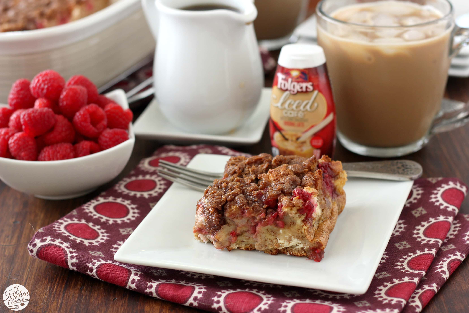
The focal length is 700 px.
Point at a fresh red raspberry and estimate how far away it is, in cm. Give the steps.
Position in the image: (37, 121)
Edge pixels: (21, 125), (55, 116)
Size in the image = sqrt((55 - 21)^2 + (125 - 116)^2) = 35 px
True size ≈ 2.3 cm
Distance = focal length * true size / size in the image = 700 * 2.3 / 35 = 46.0 cm
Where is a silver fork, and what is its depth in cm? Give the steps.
Position in the image: (351, 169)
Edge pixels: (159, 174), (422, 169)
Size in the image = sqrt((422 - 159)^2 + (174 - 169)^2) = 263 px
True size ≈ 18.4 cm
Distance = focal length * true size / size in the image = 700 * 18.4 / 263 = 49.0 cm
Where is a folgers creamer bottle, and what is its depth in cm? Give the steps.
Position in the image: (302, 103)
Edge pixels: (300, 43), (304, 156)
Size in the image = sqrt((304 - 300)^2 + (156 - 43)^2) = 113 px
True size ≈ 8.1 cm
Distance = focal length * true size / size in the image = 700 * 8.1 / 113 = 50.2 cm
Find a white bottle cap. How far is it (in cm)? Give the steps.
Position in the image: (301, 56)
Edge pixels: (278, 56), (325, 56)
Size in the image = 325 - 278 = 47 px
True size ≈ 3.3 cm
Distance = focal length * true size / size in the image = 700 * 3.3 / 47 = 49.1 cm
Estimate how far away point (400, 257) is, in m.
0.433
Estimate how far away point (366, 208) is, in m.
0.462
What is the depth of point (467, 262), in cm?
43.2
